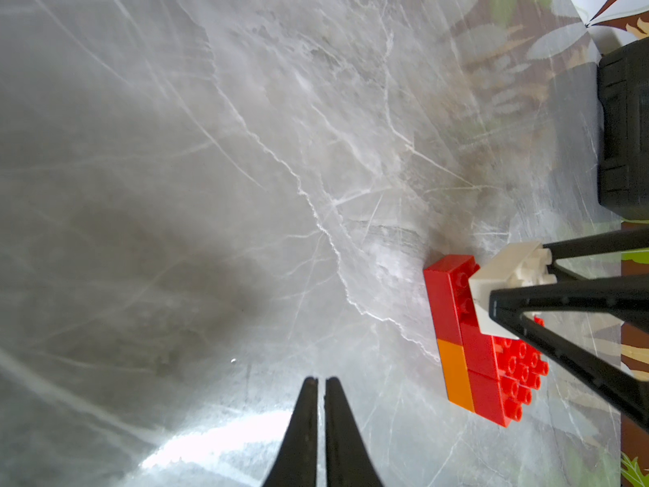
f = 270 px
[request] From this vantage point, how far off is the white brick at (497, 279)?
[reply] 151 millimetres
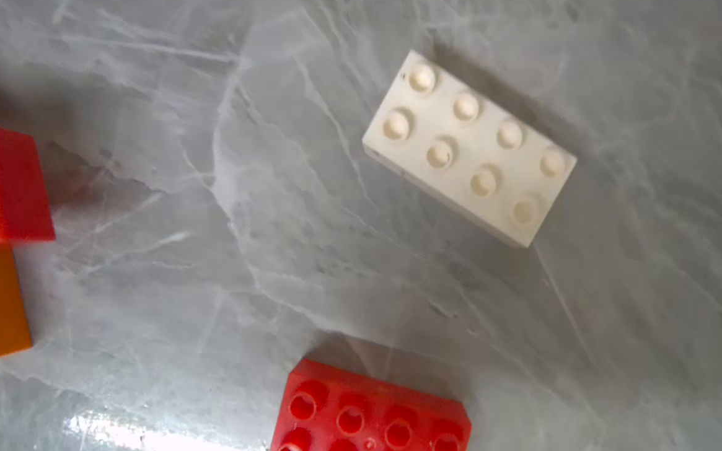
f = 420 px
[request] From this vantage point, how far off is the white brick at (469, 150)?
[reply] 135 millimetres
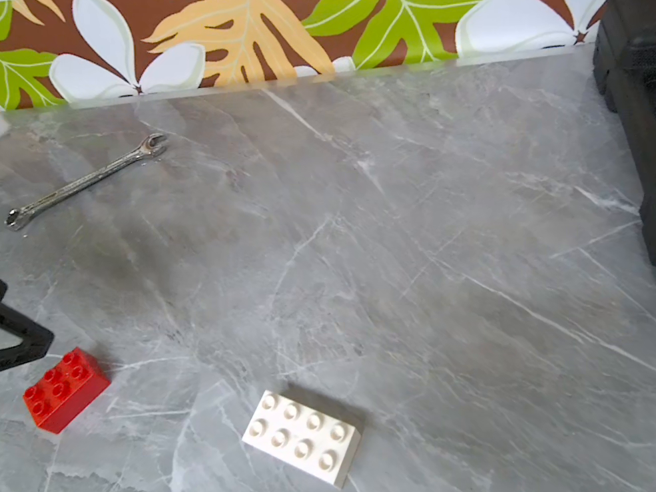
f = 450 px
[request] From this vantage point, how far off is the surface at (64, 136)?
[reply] 547 millimetres
